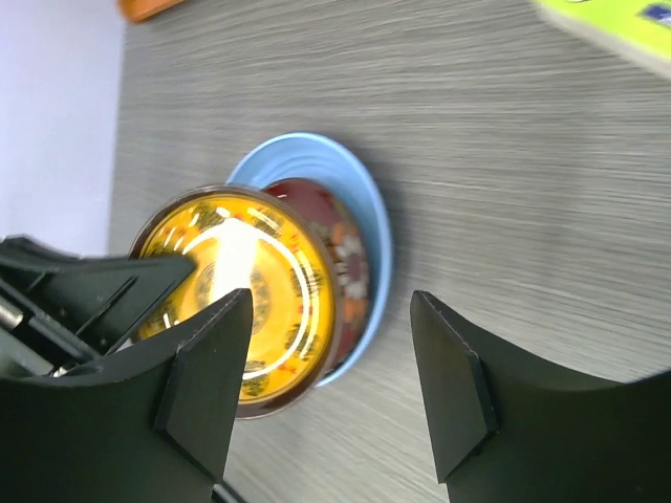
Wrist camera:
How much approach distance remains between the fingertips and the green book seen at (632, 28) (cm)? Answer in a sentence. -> Depth-wise, along the approach, the green book seen at (632, 28) lies in front of the fingers by 10.8 cm.
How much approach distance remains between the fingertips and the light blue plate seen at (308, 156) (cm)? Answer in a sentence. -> Depth-wise, along the approach, the light blue plate seen at (308, 156) lies in front of the fingers by 17.6 cm.
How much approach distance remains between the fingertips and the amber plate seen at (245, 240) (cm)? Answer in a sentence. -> Depth-wise, along the approach, the amber plate seen at (245, 240) lies in front of the fingers by 8.6 cm.
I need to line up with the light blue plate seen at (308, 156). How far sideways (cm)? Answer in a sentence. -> Laterally, the light blue plate seen at (308, 156) lies away from the gripper tips by 2.0 cm left.
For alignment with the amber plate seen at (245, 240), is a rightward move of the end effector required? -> No.
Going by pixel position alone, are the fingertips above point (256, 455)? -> Yes.
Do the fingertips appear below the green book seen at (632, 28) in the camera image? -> Yes.
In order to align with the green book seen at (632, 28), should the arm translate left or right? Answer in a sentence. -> To bring the tool in line with the green book seen at (632, 28), nudge it right.
